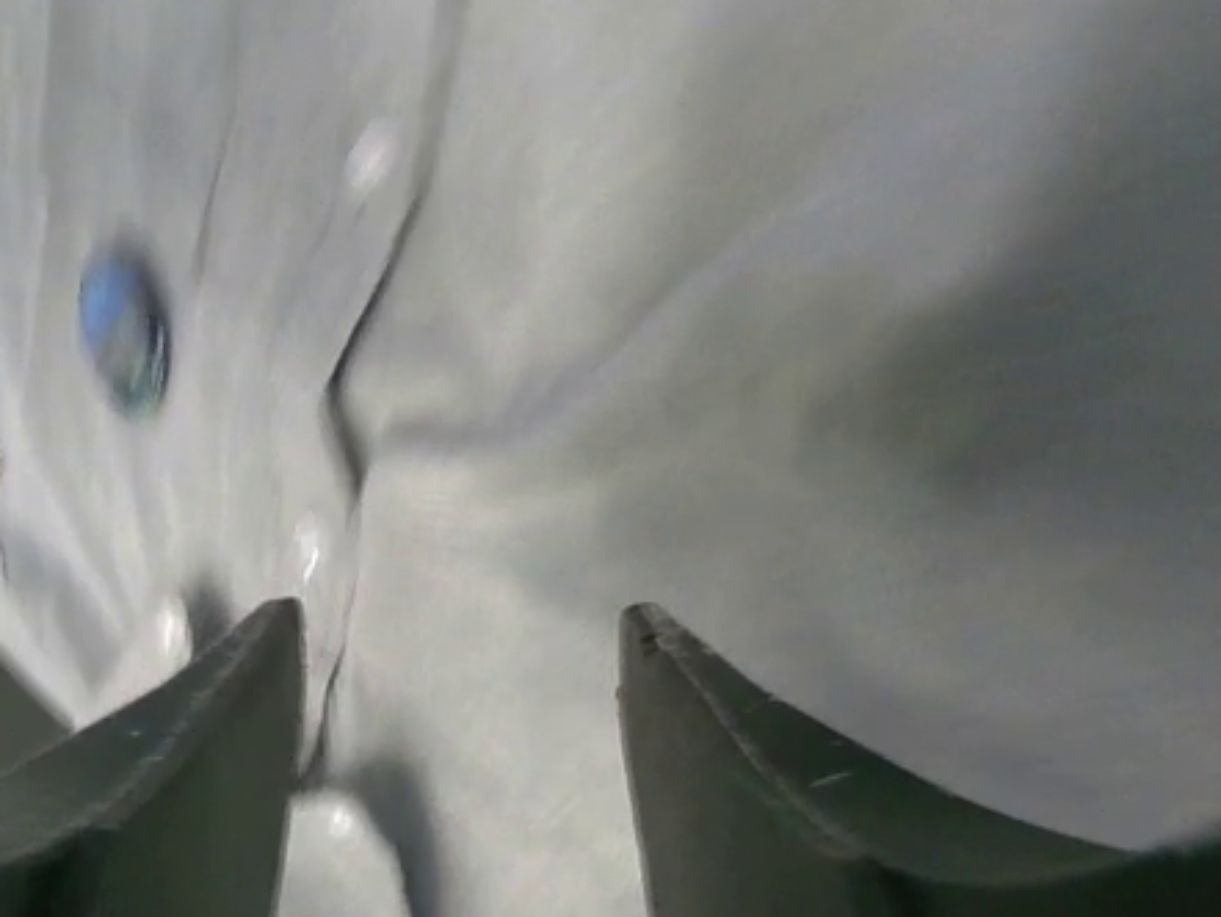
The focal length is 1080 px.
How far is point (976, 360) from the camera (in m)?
0.129
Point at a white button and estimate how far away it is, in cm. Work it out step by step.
Pixel: (374, 158)
Opposite edges: (354, 194), (390, 122)
Size in the image = √((390 - 354)² + (194 - 122)²) = 80 px
Physical size ≈ 1.6 cm
Distance = focal length × physical size / size in the image = 1080 × 1.6 / 80 = 21.6 cm
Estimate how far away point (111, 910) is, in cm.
6.9
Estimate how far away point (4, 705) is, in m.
0.412
